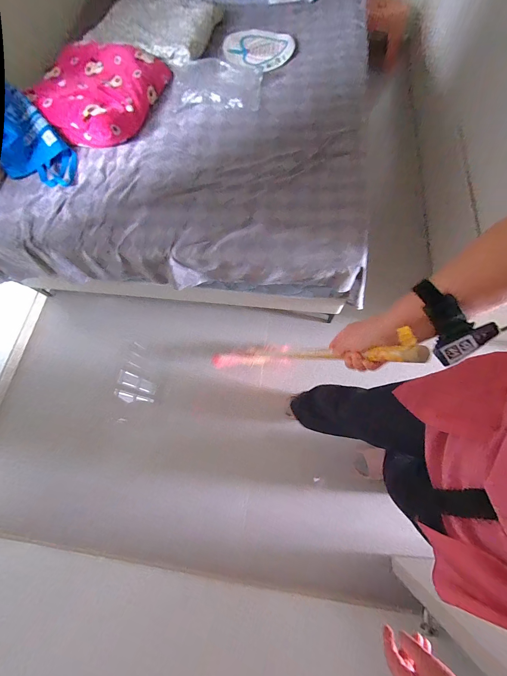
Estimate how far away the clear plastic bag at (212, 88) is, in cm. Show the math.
Endpoints: (172, 85), (261, 84)
Physical span ≈ 35.6 cm
Span in pixels = sqrt((261 - 172)^2 + (85 - 84)^2) = 89 px
Focal length ≈ 270 px
Distance = focal length * physical span / span in pixels = 270 * 35.6 / 89 = 108.0 cm
